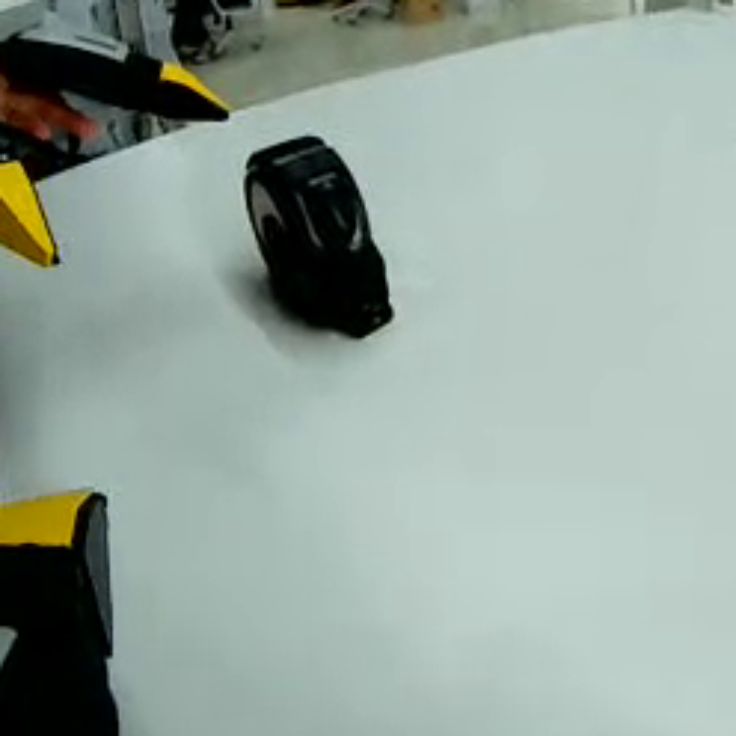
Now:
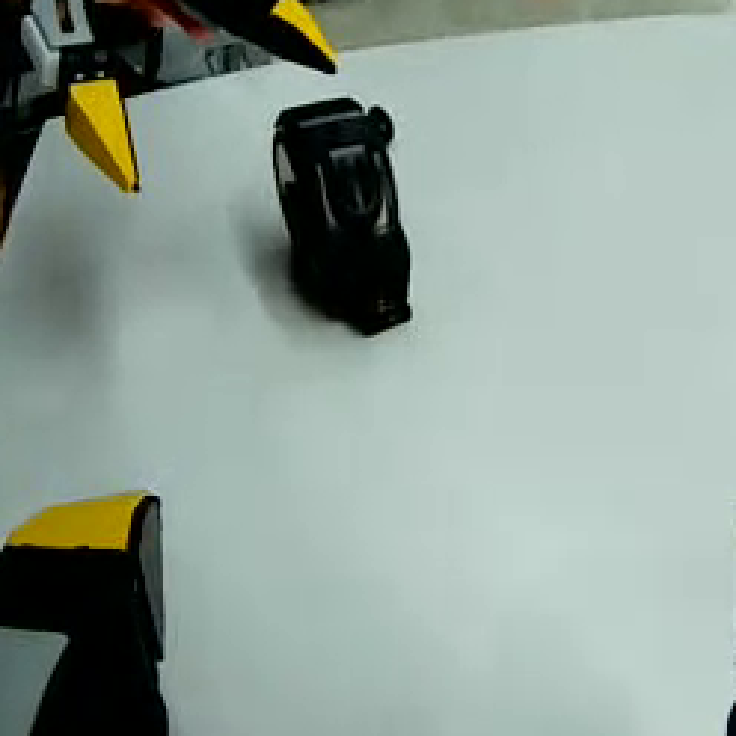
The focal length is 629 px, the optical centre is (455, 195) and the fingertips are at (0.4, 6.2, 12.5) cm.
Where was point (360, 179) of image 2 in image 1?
[338, 201]
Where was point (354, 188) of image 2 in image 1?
[333, 210]
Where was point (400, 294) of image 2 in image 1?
[382, 297]
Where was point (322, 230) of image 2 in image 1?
[306, 251]
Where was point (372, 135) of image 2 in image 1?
[336, 163]
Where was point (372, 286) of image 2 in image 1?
[357, 292]
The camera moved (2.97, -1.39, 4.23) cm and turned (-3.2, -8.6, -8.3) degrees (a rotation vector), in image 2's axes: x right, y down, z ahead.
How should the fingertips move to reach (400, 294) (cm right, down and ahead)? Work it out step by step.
Same point in image 1: (382, 297)
Lens distortion: small
With the camera's turn undone = (382, 297) rotated by (3.2, 8.6, 8.3) degrees = (465, 256)
Shift in x = 465 - 400 = 65 px
Pixels from centre = 465 - 455 = 10 px
Depth = (focal length × move right - pixels from centre × move ahead) / shift = (629 × 2.97 - 10 × 4.23) / 65 = (1868.13 - 42.3) / 65 = 1825.83 / 65 = 28.1 cm
Right of the camera = (x - centre x) × depth / focal length = (400 - 455) × 28.1 / 629 = -2.5 cm
Down from the camera = (y - centre y) × depth / focal length = (294 - 195) × 28.1 / 629 = 4.4 cm
From the fingertips = (right, down, depth) - fingertips = (-2.5, 4.4, 28.1) - (0.4, 6.2, 12.5) = (-2.9, -1.8, 15.6) cm
Between the fingers? no
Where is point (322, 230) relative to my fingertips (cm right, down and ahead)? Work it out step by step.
Same point in image 1: (306, 251)
Lens distortion: small
With the camera's turn undone = (306, 251) rotated by (3.2, 8.6, 8.3) degrees = (399, 200)
Shift in x = 399 - 322 = 77 px
Pixels from centre = 399 - 455 = -56 px
Depth = (focal length × move right - pixels from centre × move ahead) / shift = (629 × 2.97 - (-56) × 4.23) / 77 = (1868.13 - (-236.88)) / 77 = 2105.01 / 77 = 27.3 cm
Right of the camera = (x - centre x) × depth / focal length = (322 - 455) × 27.3 / 629 = -5.8 cm
Down from the camera = (y - centre y) × depth / focal length = (230 - 195) × 27.3 / 629 = 1.5 cm
From the fingertips = (right, down, depth) - fingertips = (-5.8, 1.5, 27.3) - (0.4, 6.2, 12.5) = (-6.2, -4.7, 14.8) cm
Between the fingers? no
